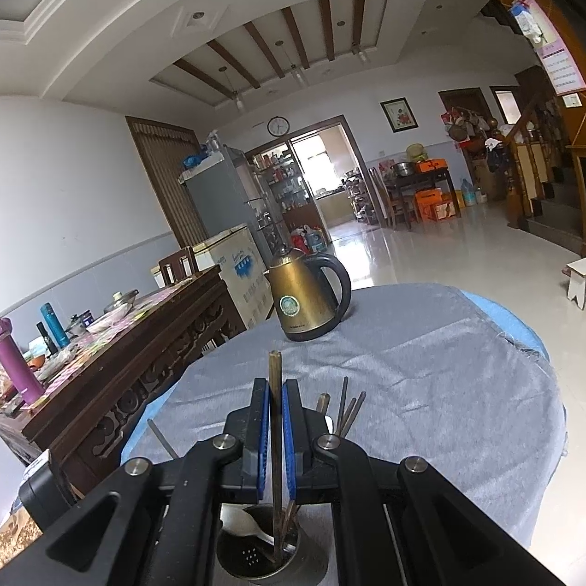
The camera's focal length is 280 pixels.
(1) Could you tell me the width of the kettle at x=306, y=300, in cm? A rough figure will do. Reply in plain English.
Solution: 19cm wide.
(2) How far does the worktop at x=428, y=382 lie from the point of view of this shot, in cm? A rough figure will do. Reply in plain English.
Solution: 39cm, roughly.
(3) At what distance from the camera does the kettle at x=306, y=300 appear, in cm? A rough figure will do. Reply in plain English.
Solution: Depth: 66cm.
